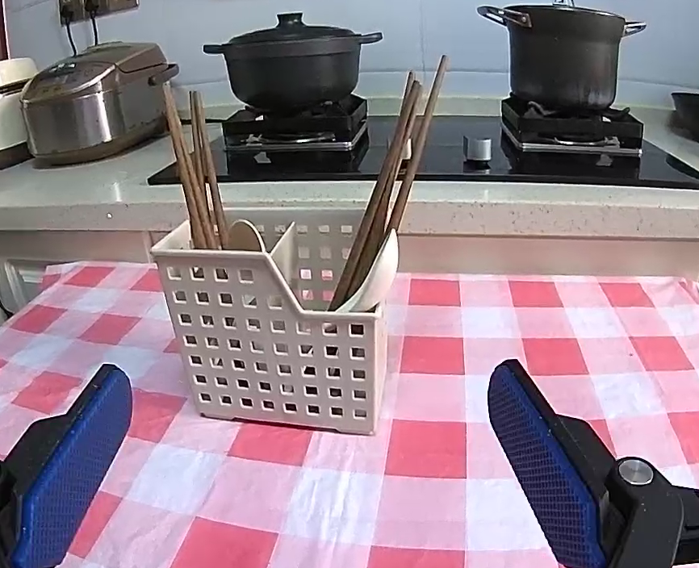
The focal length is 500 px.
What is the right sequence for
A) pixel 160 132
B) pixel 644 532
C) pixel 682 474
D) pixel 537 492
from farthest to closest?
pixel 160 132 → pixel 682 474 → pixel 537 492 → pixel 644 532

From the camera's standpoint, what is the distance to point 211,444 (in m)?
0.350

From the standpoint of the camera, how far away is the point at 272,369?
338mm

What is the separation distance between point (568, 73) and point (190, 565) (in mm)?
756

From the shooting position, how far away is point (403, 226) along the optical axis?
0.545 m

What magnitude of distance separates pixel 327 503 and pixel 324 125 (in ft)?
1.928

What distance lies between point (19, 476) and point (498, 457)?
12.44 inches

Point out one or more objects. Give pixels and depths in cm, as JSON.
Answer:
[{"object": "caddy", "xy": [281, 340], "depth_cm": 32.4}]

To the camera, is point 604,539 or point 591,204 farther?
point 591,204

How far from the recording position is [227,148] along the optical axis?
763mm

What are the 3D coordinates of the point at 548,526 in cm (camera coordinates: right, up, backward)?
(4.1, -5.0, -8.7)

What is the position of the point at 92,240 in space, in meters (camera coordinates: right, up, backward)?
(-0.362, 0.057, -0.635)

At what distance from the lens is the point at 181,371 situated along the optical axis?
43.1 centimetres

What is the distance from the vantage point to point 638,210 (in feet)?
1.619

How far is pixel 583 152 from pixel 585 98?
3.24 inches

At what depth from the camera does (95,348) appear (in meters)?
0.461

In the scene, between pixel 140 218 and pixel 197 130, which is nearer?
pixel 197 130

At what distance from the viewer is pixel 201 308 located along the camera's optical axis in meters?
0.324
